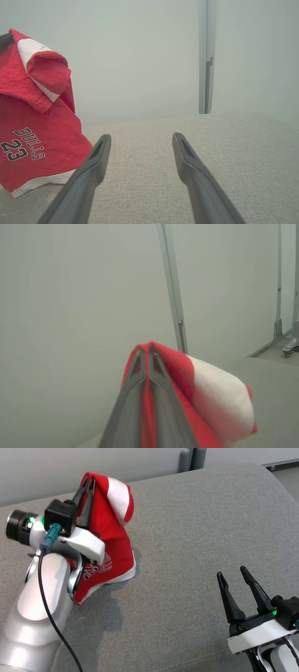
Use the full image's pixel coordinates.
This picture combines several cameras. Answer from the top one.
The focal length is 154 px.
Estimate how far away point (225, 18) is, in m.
0.59
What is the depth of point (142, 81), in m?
0.73
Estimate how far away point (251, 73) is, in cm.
67.2
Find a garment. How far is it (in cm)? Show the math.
Location: (30, 137)
Edges: (8, 46), (48, 183)
Apparent size = √((48 − 8)² + (183 − 46)²) = 143 px
True size ≈ 22.7 cm
Distance from the camera = focal length × true size ÷ apparent size = 154 × 22.7 ÷ 143 = 24.4 cm
